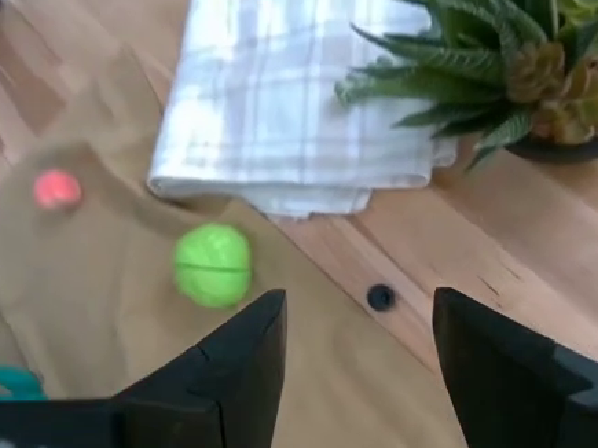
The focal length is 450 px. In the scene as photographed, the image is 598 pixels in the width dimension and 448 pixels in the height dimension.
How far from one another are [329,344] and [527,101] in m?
0.17

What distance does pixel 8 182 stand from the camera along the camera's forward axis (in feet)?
1.43

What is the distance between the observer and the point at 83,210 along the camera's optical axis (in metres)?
0.38

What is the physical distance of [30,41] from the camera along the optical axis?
47.4cm

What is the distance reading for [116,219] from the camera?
1.179ft

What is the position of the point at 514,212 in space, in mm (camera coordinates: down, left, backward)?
(-6, -116, -235)

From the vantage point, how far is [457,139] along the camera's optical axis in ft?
0.82

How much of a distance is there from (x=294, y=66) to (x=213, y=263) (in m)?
0.14

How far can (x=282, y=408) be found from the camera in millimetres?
268

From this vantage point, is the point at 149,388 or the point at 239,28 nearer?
the point at 149,388

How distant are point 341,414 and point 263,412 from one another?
18.9cm

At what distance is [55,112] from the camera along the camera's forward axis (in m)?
0.43

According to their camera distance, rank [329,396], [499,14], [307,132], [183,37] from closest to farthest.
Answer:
[499,14], [329,396], [307,132], [183,37]

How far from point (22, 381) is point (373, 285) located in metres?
0.27

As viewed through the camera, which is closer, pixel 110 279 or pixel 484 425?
pixel 484 425

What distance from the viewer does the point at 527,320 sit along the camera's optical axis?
222mm

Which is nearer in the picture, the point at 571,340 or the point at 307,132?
the point at 571,340

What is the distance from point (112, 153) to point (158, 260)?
106 mm

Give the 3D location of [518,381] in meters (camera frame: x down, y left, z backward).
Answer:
(0.024, -0.034, -0.066)

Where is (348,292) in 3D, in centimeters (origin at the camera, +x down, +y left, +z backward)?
(4.1, -3.0, -26.7)

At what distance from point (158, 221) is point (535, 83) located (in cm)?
26.6

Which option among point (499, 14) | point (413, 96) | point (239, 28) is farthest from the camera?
point (239, 28)

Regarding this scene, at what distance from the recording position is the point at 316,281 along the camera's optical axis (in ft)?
0.91
